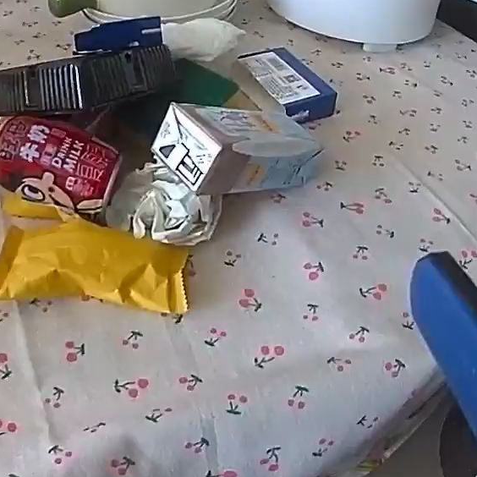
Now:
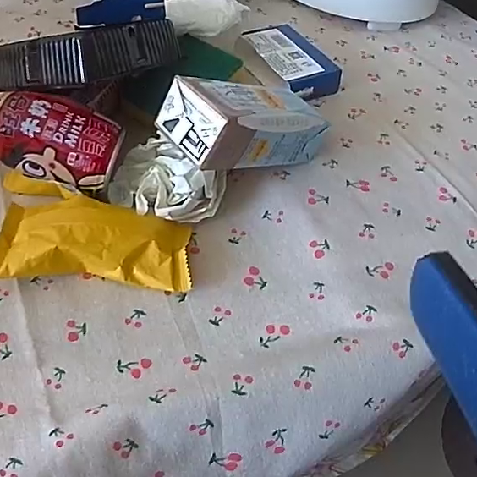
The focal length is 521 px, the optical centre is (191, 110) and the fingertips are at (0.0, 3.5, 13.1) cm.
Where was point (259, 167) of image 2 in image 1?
[254, 191]
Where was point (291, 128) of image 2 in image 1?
[285, 152]
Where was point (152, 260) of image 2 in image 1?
[149, 283]
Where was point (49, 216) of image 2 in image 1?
[48, 239]
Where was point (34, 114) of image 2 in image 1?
[33, 139]
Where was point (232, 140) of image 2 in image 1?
[227, 166]
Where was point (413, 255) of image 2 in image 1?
[410, 263]
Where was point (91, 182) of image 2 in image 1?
[89, 206]
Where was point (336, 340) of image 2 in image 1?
[329, 360]
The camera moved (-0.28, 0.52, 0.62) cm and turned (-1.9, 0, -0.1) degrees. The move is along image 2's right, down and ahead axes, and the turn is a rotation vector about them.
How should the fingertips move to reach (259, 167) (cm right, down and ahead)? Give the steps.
Same point in image 1: (254, 191)
Lens distortion: small
With the camera's turn undone = (254, 191) rotated by (1.9, 0, 0.1) degrees = (254, 173)
Disparity in y = 173 - 167 = 6 px, too small to triangulate
Depth by eye ≈ 36.4 cm
Right of the camera = (x - centre x) · depth / focal length = (259 - 191) · 36.4 / 521 = 4.8 cm
Down from the camera = (y - centre y) · depth / focal length = (167 - 110) · 36.4 / 521 = 4.0 cm
From the fingertips = (right, down, depth) - fingertips = (4.8, 4.0, 36.4) - (0.0, 3.5, 13.1) = (4.8, 0.5, 23.3) cm
Between the fingers? no
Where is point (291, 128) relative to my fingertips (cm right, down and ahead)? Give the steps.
Same point in image 1: (285, 152)
Lens distortion: small
With the camera's turn undone = (285, 152) rotated by (1.9, 0, 0.1) degrees = (285, 135)
Disparity in y = 135 - 128 = 7 px, too small to triangulate
Depth by eye ≈ 32.6 cm
Right of the camera = (x - centre x) · depth / focal length = (291 - 191) · 32.6 / 521 = 6.3 cm
Down from the camera = (y - centre y) · depth / focal length = (128 - 110) · 32.6 / 521 = 1.1 cm
From the fingertips = (right, down, depth) - fingertips = (6.3, 1.1, 32.6) - (0.0, 3.5, 13.1) = (6.3, -2.4, 19.5) cm
Between the fingers? no
